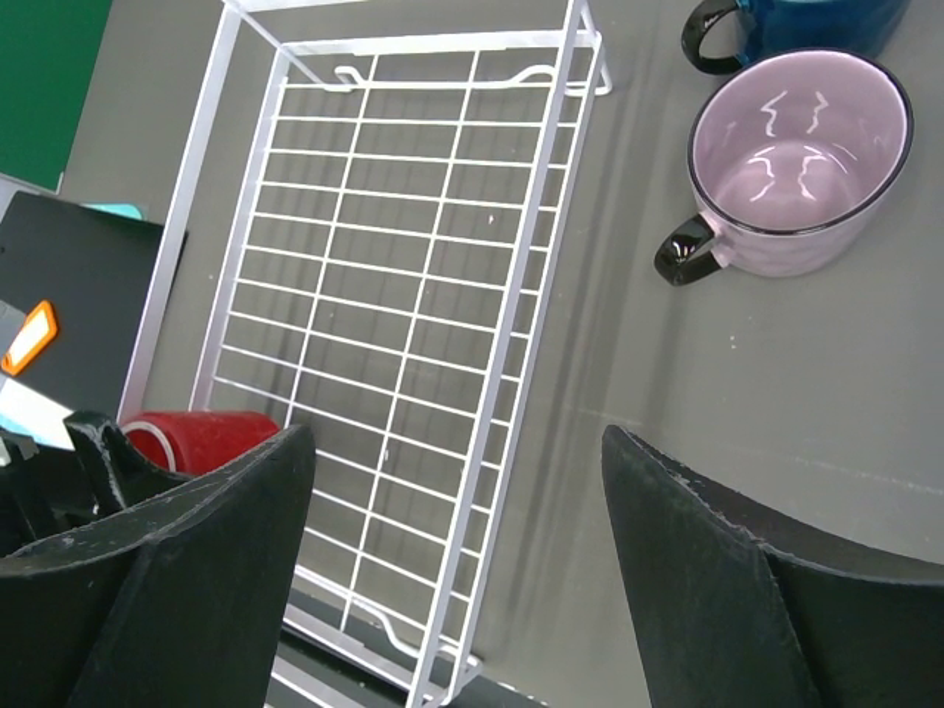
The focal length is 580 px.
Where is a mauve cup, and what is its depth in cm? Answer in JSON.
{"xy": [801, 143], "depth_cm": 32.8}
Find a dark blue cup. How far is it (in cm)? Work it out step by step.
Pixel: (778, 25)
Endpoints: (682, 37), (888, 37)
Size in the image = 888 - 682 = 206 px
Actual size: about 10.8 cm
Distance from the camera = focal length * actual size / size in the image = 580 * 10.8 / 206 = 30.4 cm
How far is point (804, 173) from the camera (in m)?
0.33
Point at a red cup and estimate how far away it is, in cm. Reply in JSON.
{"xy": [188, 441], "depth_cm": 35.1}
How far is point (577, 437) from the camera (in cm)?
36.5
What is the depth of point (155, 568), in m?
0.07
